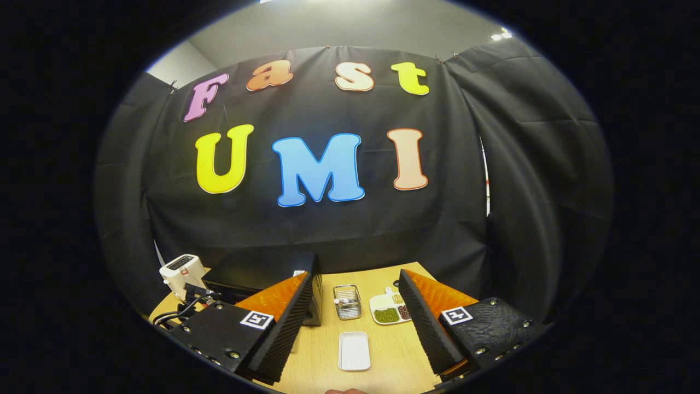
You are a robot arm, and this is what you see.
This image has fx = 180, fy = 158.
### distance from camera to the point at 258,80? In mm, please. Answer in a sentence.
Along the camera's viewing axis, the point at 258,80 is 550 mm out.

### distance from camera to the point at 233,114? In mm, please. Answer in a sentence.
Along the camera's viewing axis, the point at 233,114 is 552 mm out.

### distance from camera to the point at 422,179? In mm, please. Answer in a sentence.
Along the camera's viewing axis, the point at 422,179 is 728 mm out.

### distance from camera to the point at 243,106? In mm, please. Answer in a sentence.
Along the camera's viewing axis, the point at 243,106 is 558 mm out.

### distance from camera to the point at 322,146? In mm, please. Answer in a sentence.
Along the camera's viewing axis, the point at 322,146 is 657 mm out.

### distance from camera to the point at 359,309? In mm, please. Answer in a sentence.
Along the camera's viewing axis, the point at 359,309 is 431 mm out.

